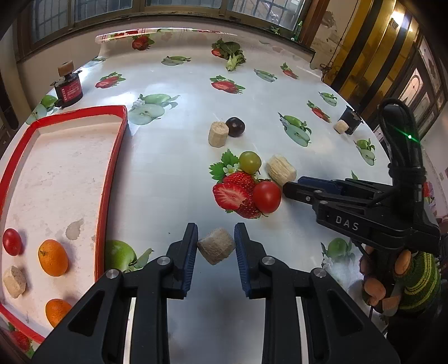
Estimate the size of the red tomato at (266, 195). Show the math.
Actual size ≈ 3.4 cm
Endpoints: (265, 213), (268, 181)
Size in pixels = √((268 − 265)² + (213 − 181)²) = 32 px
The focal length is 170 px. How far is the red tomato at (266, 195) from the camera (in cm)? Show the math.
Depth = focal length × actual size / size in pixels = 170 × 3.4 / 32 = 18.1 cm
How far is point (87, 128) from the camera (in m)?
0.199
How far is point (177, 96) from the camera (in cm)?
27.6
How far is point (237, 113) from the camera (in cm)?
27.8
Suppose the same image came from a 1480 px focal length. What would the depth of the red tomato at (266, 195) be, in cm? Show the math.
Depth = focal length × actual size / size in pixels = 1480 × 3.4 / 32 = 157.2 cm
